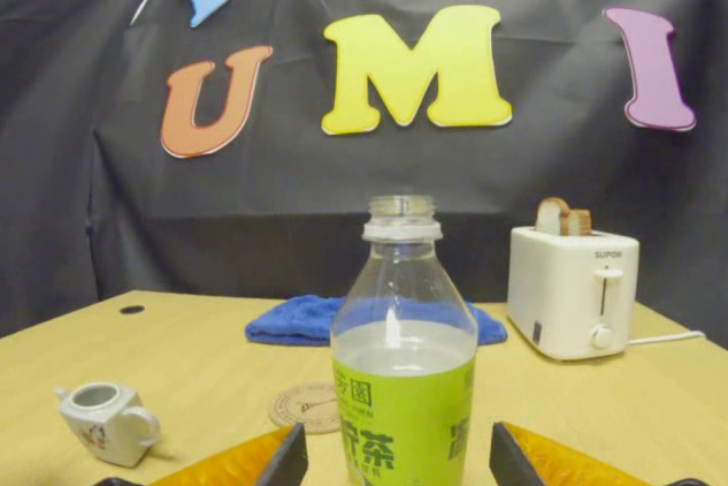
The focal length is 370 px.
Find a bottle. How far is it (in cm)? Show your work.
Pixel: (405, 331)
Edge pixels: (334, 370), (473, 370)
Size in pixels = 473 - 334 = 139 px
Physical size ~ 5.7 cm
Distance from the camera = focal length * physical size / size in pixels = 370 * 5.7 / 139 = 15.2 cm
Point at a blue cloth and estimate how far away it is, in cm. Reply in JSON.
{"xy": [297, 319], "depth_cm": 51.6}
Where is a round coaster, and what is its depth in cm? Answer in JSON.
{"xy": [303, 405], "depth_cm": 33.1}
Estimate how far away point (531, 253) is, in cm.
48.8
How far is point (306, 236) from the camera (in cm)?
70.7
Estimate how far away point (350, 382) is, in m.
0.14
